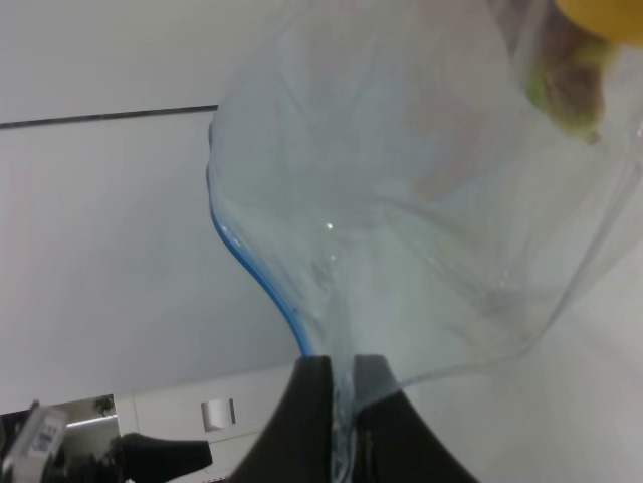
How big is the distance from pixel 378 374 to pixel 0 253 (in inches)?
19.81

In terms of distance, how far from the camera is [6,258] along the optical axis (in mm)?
524

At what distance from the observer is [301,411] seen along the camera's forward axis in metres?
0.09

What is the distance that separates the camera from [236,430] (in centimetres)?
110.7

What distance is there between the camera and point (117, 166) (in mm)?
520

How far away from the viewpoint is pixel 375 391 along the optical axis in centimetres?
10.0

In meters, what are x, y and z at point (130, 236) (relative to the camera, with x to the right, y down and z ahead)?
(-0.170, -0.005, 0.541)

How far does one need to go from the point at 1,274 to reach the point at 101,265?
3.21 inches

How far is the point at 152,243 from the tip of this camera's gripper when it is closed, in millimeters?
456

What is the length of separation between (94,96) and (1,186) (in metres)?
0.11

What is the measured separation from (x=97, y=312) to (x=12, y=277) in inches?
3.01

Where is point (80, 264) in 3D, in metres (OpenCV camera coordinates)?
(-0.212, 0.019, 0.538)

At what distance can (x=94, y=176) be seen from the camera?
0.52 metres

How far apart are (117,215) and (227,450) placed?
70.3 centimetres

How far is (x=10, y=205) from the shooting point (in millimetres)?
513

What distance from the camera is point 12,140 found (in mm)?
497

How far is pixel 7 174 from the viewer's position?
0.51m

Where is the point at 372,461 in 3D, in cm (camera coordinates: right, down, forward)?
(0.7, 3.1, 8.7)

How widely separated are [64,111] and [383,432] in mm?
479
